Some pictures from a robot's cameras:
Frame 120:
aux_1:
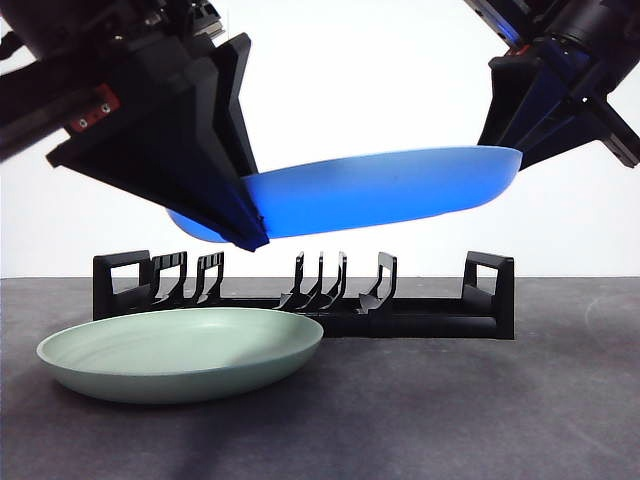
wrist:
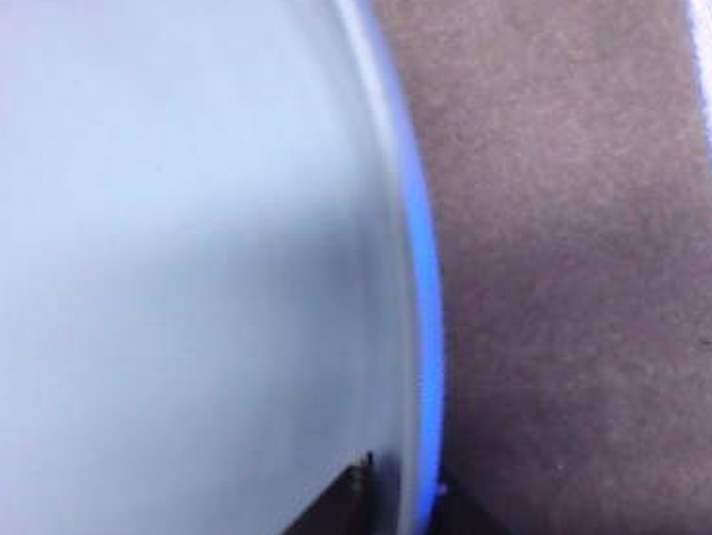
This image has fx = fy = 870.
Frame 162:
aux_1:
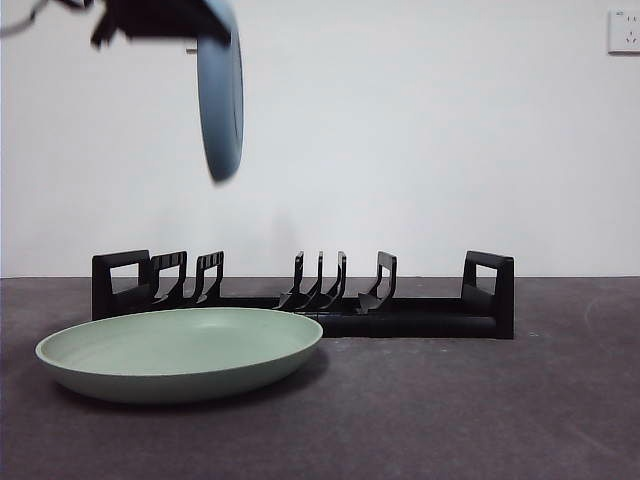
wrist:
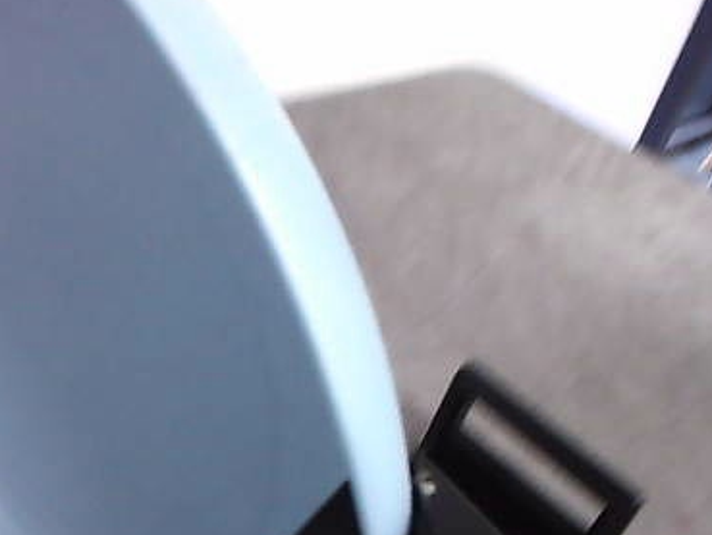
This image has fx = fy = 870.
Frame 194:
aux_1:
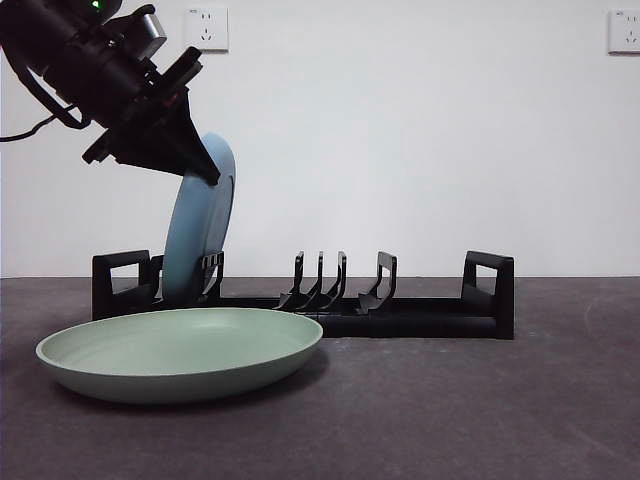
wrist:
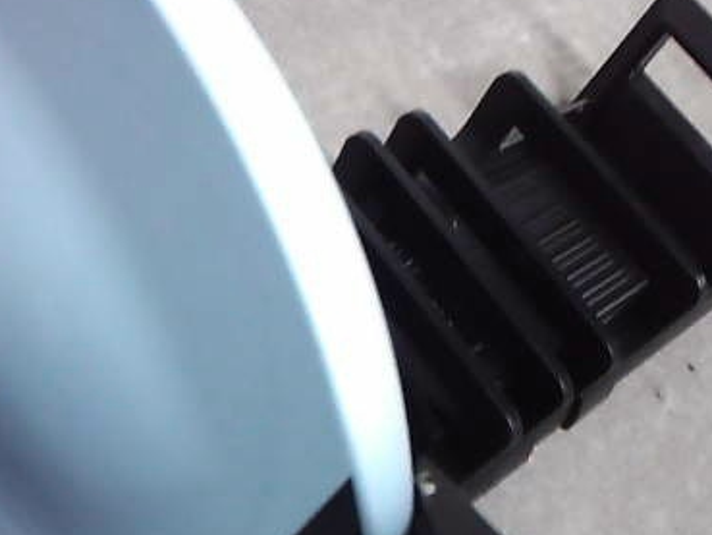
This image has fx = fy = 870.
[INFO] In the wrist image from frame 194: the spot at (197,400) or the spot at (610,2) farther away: spot at (610,2)
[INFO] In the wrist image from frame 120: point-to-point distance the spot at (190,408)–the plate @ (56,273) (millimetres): 41
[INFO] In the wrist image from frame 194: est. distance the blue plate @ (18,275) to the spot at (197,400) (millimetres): 42
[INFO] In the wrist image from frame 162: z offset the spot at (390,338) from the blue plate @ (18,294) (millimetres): 457
